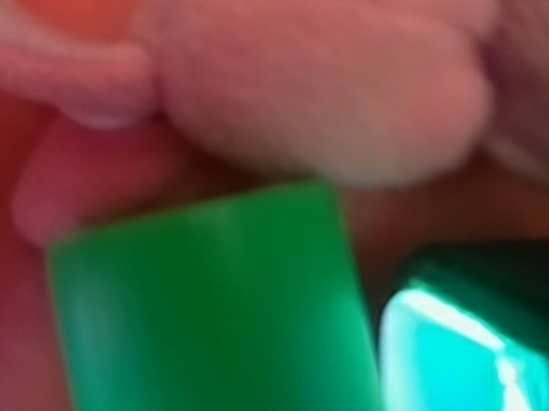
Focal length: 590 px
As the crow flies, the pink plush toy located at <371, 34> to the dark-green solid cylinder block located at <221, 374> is 3.3 cm.
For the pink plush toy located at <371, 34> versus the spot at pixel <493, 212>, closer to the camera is the pink plush toy located at <371, 34>.
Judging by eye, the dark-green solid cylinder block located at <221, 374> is 5.5 cm from the camera.
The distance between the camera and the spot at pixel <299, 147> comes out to 5.6 cm.
